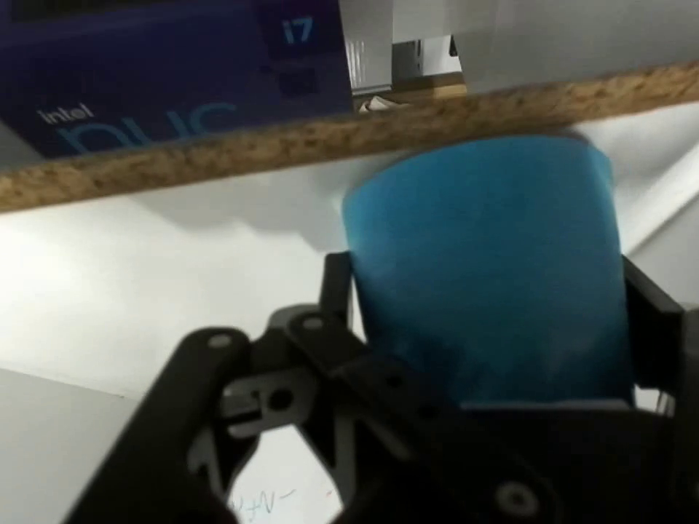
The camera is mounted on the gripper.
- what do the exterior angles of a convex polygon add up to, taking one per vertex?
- They always add up to 360 degrees, however many sides it has.
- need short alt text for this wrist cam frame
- Gripper holding a blue cup by a board edge
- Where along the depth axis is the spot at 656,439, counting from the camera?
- Approx. 3.3 in.
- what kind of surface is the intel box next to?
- It's by a board with a bare, speckled brown edge that looks like particleboard.
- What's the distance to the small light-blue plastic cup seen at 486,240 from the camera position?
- Approx. 4.6 in.
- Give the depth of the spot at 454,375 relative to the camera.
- Approx. 4.7 in.
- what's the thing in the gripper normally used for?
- holding drinks
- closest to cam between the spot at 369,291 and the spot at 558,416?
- The spot at 558,416.
